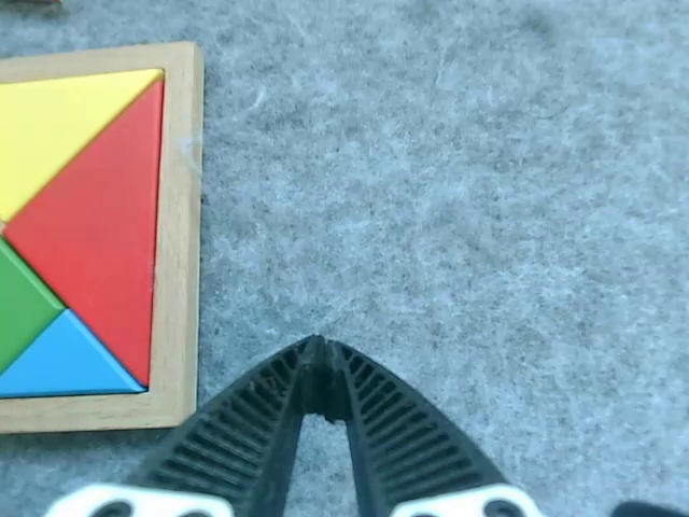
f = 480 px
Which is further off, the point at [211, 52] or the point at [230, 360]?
point at [211, 52]
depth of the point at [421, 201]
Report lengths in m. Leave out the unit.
0.15
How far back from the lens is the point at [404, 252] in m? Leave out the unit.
0.14
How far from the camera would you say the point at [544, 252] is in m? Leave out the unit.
0.14
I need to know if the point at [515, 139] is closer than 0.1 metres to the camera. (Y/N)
N
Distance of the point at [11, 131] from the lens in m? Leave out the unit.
0.15
